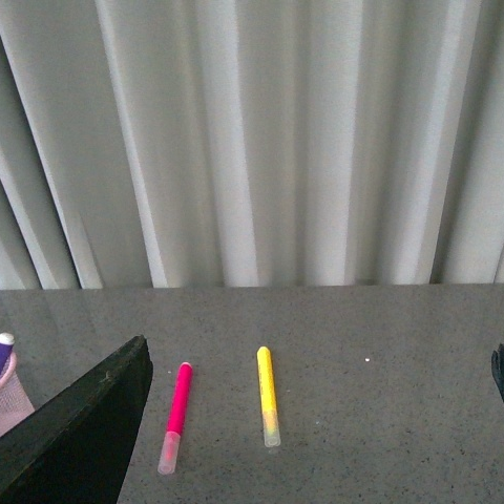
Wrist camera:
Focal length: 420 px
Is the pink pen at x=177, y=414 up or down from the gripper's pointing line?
It's down.
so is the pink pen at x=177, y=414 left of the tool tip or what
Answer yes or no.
yes
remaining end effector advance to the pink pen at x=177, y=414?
Around 215 mm forward.
